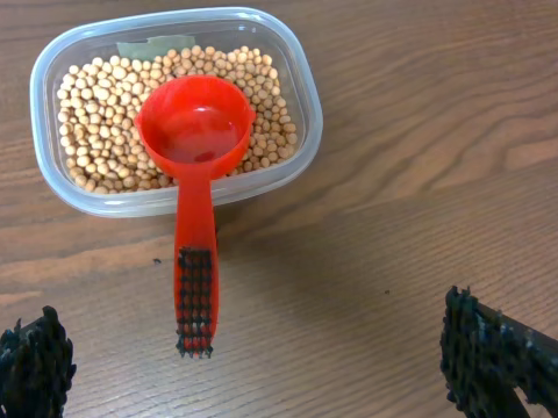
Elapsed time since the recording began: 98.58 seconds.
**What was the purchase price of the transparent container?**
The photo cannot show this.

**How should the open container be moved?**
Keep it level to avoid spills.

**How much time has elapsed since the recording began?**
The elapsed time is 98.58 seconds.

**Measure how far the surface at column 419, row 27 and the red scoop seen at column 194, row 128 are from each other.**
24.3 centimeters

**Depth check: which is nearer the camera, the red scoop seen at column 194, row 128 or the surface at column 419, row 27?**
the red scoop seen at column 194, row 128

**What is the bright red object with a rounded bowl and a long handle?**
A red scoop.

